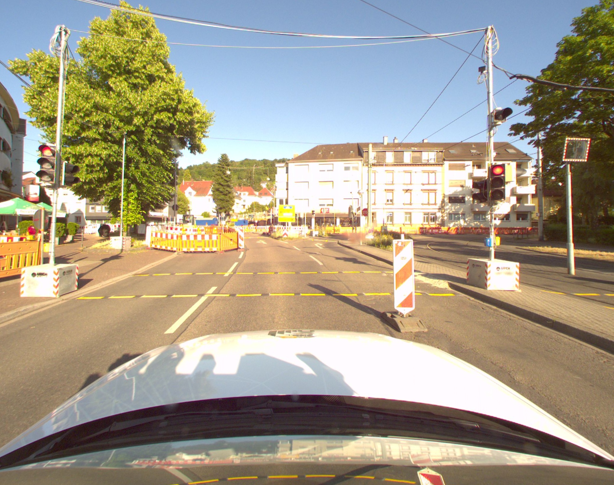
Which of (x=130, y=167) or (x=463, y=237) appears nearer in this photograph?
(x=130, y=167)

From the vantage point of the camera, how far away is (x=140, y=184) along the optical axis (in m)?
15.8

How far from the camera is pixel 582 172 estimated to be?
26.5m

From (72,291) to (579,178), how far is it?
113ft

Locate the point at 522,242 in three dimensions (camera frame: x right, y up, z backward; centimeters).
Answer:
(1909, 13, -2697)

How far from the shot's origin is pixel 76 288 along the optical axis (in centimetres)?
652

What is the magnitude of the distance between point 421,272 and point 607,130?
15.0 m

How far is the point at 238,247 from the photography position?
55.3 ft

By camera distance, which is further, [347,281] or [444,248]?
[444,248]

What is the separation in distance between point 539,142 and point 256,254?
17003 mm

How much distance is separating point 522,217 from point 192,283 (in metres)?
56.0

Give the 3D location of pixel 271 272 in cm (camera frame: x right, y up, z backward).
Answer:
(-116, -92, -905)

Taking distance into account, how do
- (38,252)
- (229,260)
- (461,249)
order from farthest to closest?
(461,249) → (229,260) → (38,252)

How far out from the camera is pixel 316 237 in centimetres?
2963

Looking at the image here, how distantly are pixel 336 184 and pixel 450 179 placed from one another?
18.7 m

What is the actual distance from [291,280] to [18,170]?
38871 mm

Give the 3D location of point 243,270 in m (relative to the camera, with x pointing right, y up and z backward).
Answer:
(-2.13, -0.90, -9.34)

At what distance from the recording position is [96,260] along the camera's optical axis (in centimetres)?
1140

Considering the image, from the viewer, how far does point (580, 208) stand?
84.4 ft

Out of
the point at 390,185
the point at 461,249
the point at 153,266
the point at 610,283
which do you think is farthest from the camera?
the point at 390,185

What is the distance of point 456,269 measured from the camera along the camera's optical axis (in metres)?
9.51

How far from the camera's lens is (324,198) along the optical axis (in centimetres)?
4865

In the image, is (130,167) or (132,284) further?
(130,167)
